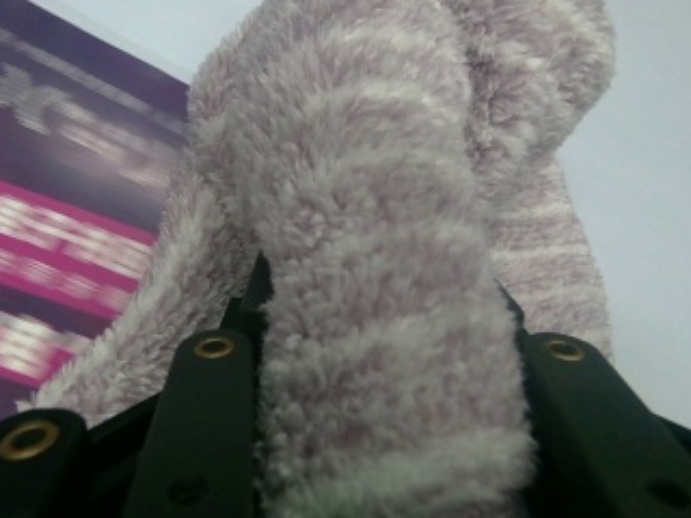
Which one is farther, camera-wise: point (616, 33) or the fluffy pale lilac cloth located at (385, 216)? point (616, 33)
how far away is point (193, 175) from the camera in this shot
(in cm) 9.6
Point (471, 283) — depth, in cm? 6.6
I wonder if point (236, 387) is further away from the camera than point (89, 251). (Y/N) N
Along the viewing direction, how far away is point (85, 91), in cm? 11.9
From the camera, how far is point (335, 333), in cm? 6.3
